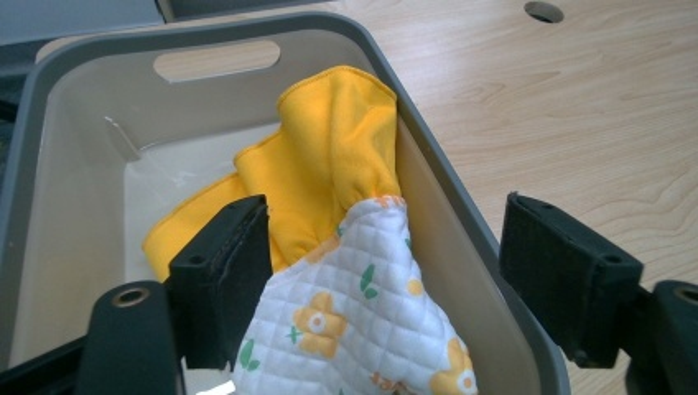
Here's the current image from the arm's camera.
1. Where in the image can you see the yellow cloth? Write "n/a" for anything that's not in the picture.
(330, 157)
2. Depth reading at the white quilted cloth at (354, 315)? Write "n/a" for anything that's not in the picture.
Around 6.4 in
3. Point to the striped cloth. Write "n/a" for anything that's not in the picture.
n/a
